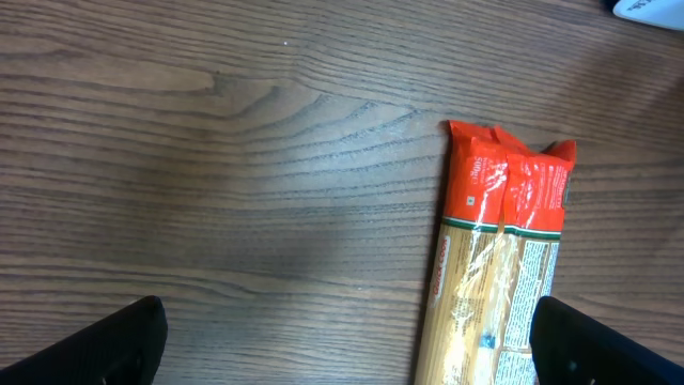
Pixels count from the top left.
The camera sees the spot at (431, 196) at a depth of 24.4 cm.
Between the spot at (179, 110) and the spot at (600, 34), the one more in the foreground is the spot at (179, 110).
Of the spot at (604, 175) and the spot at (464, 198), the camera is closer to the spot at (464, 198).
The depth of the spot at (480, 51) is 24.1 cm.
The spot at (480, 51) lies at a distance from the spot at (431, 196) of about 10.6 cm.
Relative to the camera, the spot at (293, 328) sits at a depth of 23.5 cm.
